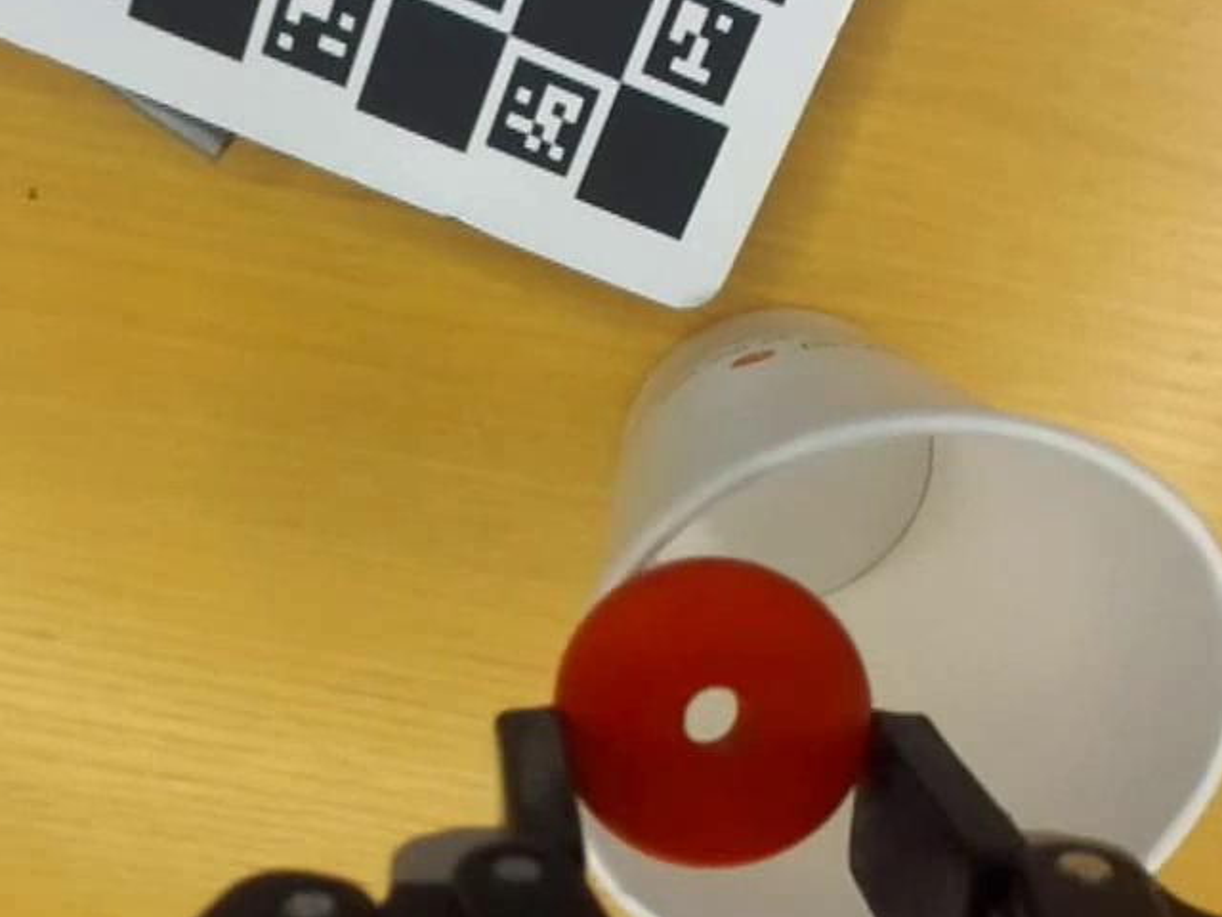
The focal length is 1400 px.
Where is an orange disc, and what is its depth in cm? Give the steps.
Pixel: (697, 784)
Endpoints: (684, 560), (749, 865)
Apparent size = √((749 − 684)² + (865 − 560)²) = 312 px
Real size ≈ 3.7 cm
Depth = focal length × real size / apparent size = 1400 × 3.7 / 312 = 16.6 cm
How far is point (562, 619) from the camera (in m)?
0.300
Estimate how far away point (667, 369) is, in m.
0.263
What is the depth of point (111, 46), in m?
0.232
